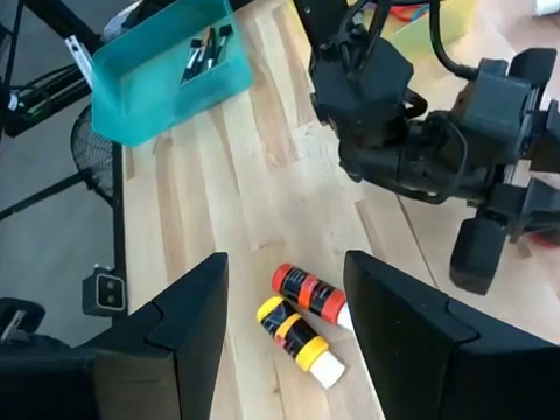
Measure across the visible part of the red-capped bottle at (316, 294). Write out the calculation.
True size ≈ 3.2 cm
Edges: (308, 311), (323, 282)
Size in pixels = sqrt((323 - 308)^2 + (311 - 282)^2) = 33 px
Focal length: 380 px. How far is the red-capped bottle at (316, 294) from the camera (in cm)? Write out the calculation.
Depth = focal length * true size / size in pixels = 380 * 3.2 / 33 = 36.8 cm
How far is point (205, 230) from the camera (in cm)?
49.7
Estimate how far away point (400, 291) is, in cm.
8.1
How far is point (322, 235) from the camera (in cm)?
42.8
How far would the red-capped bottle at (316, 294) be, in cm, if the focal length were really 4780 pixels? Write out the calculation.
Depth = focal length * true size / size in pixels = 4780 * 3.2 / 33 = 463.5 cm
